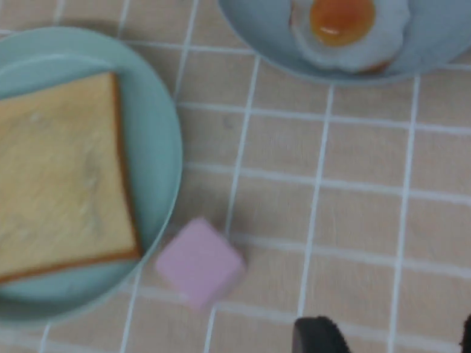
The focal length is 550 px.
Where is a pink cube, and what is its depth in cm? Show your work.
Pixel: (201, 266)
Opposite edges: (174, 239), (226, 291)
Span in pixels = sqrt((226 - 174)^2 + (291 - 239)^2) = 74 px
Actual span ≈ 3.9 cm
Depth = focal length * actual span / span in pixels = 550 * 3.9 / 74 = 29.0 cm
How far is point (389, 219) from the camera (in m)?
0.31
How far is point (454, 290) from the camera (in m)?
0.29
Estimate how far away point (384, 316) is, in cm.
29.6
